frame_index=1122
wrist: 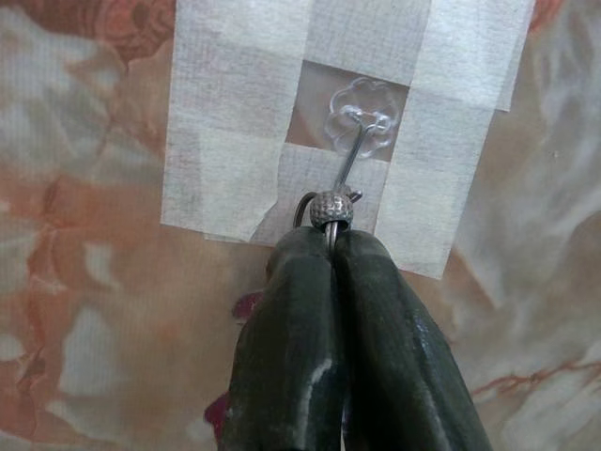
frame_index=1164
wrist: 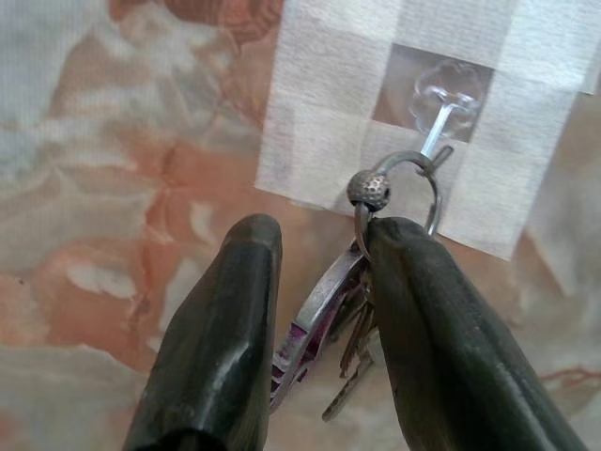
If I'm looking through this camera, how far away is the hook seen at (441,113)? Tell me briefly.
Depth: 12.9 centimetres.
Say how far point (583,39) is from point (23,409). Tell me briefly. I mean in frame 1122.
22.8 centimetres or so.
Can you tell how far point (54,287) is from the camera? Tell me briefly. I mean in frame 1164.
Roughly 13.5 centimetres.
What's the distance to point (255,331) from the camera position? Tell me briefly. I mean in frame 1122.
Looks like 6.1 centimetres.
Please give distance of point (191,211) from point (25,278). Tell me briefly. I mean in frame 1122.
Somewhere around 5.5 centimetres.
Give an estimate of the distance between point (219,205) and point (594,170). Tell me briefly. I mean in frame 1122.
About 14.2 centimetres, straight-line.
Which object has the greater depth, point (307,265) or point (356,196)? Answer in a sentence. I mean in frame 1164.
Point (307,265) is further away.
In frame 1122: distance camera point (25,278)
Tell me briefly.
11.7 centimetres.
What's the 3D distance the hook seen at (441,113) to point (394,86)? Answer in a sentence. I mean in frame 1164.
I get 1.9 centimetres.
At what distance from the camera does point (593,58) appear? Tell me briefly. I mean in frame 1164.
Approximately 12.4 centimetres.
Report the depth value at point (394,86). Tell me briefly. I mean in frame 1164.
About 12.6 centimetres.
